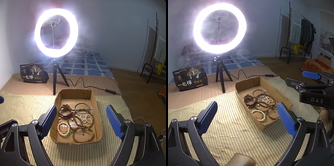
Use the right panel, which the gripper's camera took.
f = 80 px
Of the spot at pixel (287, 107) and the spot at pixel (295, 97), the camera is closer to the spot at pixel (287, 107).
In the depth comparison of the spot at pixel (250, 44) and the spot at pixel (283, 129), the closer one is the spot at pixel (283, 129).
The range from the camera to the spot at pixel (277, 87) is 48.5cm.
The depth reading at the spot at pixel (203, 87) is 44.5cm.
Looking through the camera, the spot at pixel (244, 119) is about 30.5cm away.
